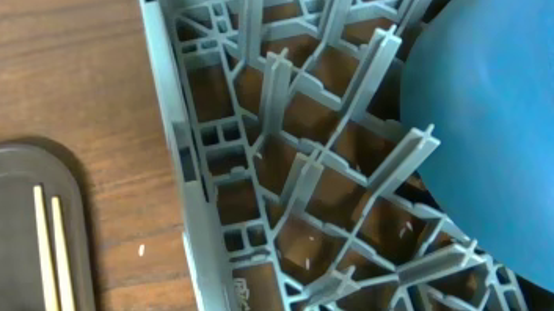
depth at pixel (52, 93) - 33.3 cm
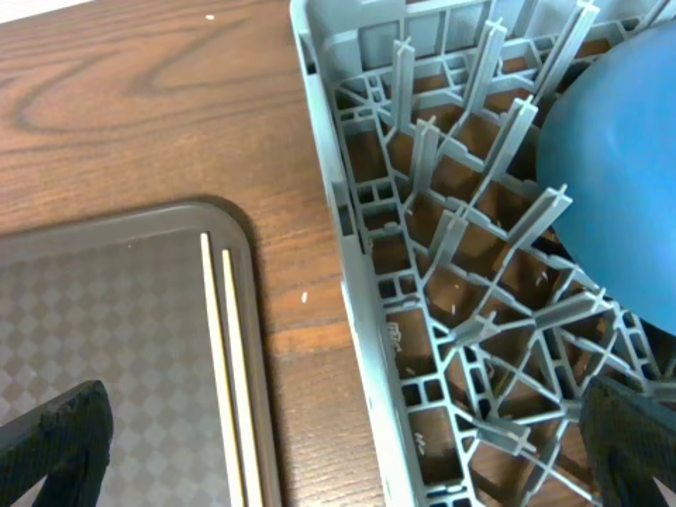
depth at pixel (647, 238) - 20.9 cm
